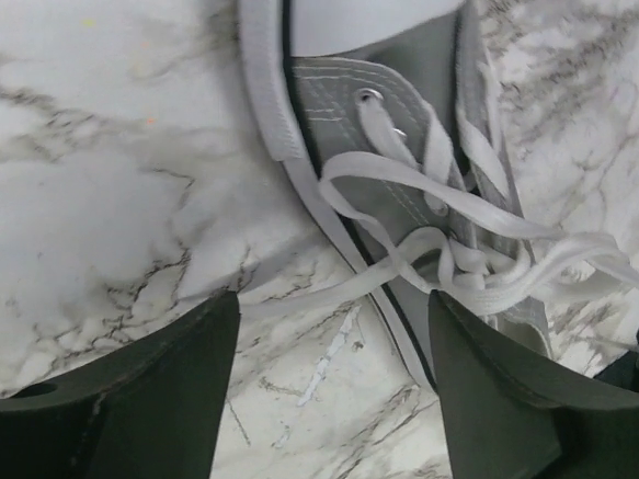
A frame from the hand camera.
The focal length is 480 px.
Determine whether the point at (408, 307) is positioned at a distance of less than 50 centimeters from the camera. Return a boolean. True
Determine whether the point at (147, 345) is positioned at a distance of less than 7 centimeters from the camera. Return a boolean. False
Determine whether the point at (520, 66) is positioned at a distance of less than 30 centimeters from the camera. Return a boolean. True
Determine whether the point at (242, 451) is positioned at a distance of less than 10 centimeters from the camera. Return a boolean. False
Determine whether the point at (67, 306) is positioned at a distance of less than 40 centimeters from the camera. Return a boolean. True
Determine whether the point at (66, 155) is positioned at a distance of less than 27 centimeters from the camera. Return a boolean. True
